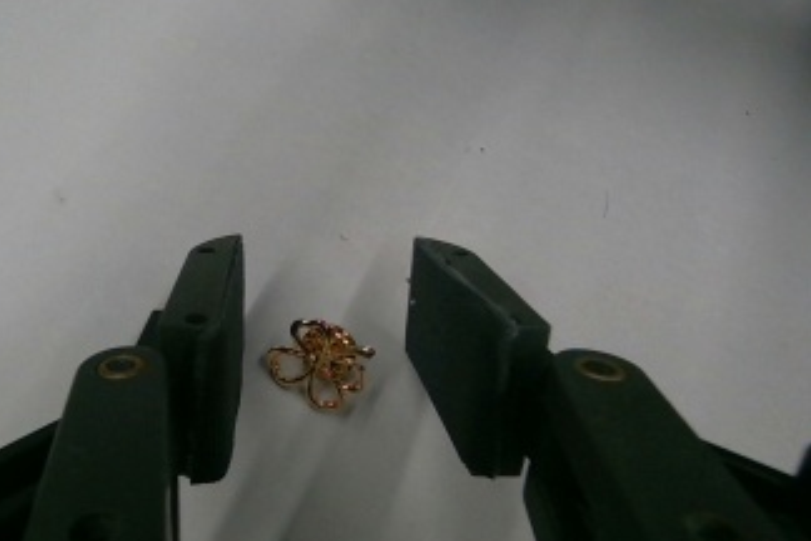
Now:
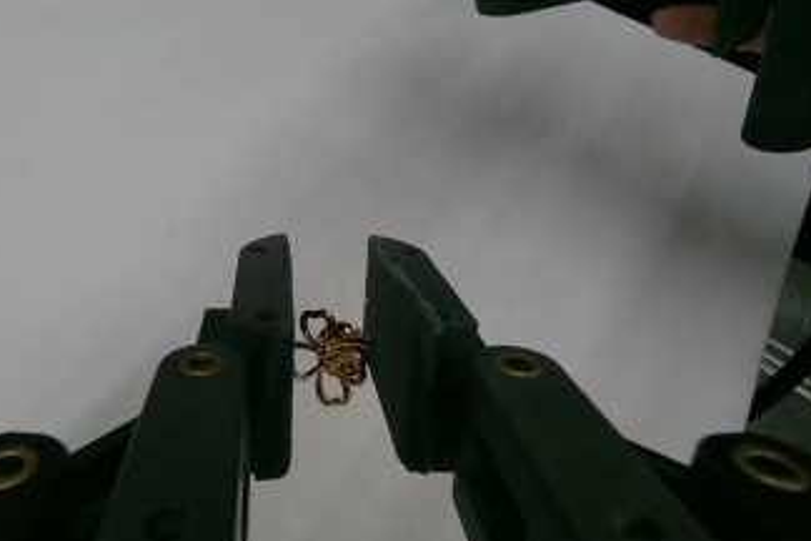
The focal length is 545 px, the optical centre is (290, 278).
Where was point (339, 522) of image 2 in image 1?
out of view
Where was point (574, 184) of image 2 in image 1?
[636, 31]
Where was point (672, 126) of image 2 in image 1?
out of view
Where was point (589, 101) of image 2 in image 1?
out of view
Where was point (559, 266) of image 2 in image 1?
[646, 151]
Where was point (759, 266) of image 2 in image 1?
out of view
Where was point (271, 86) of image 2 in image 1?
out of view
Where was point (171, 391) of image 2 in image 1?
on the gripper
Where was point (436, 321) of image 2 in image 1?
on the gripper
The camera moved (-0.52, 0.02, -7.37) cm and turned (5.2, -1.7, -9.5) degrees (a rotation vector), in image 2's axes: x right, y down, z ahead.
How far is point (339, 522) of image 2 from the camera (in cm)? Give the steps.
Match in image 1: out of view, so can't triangulate
Depth by eye ~ 15.3 cm
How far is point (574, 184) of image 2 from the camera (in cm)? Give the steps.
Match in image 1: (636, 31)
Lens distortion: small
Corrected for the turn = (636, 31) rotated by (-5.2, 1.7, 9.5) degrees = (680, 144)
Shift in x = 680 - 574 = 106 px
Pixels from centre = 680 - 290 = 390 px
Depth = (focal length * move right - pixels from centre * move ahead) / shift = (545 * (-0.52) - 390 * (-7.37)) / 106 = (-283.4 - (-2874.3)) / 106 = 2590.9 / 106 = 24.4 cm
